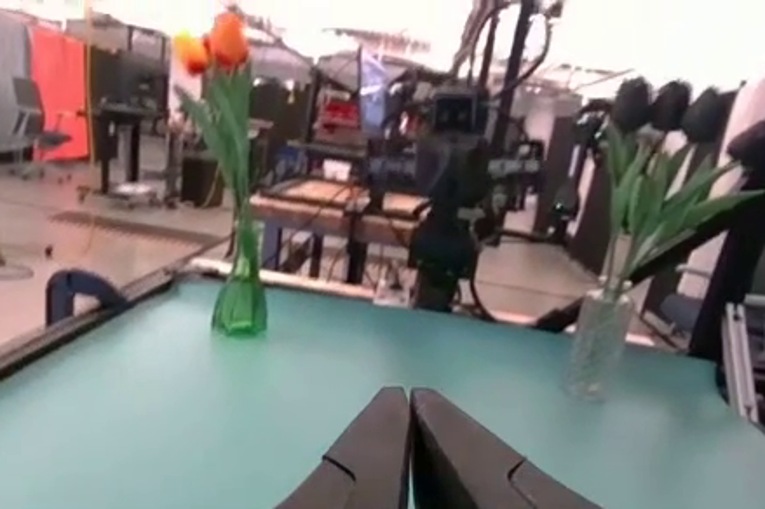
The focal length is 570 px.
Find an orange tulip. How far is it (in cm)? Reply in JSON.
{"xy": [189, 46], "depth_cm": 56.5}
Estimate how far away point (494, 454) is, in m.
0.08
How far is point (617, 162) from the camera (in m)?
0.56
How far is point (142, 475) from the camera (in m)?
0.39
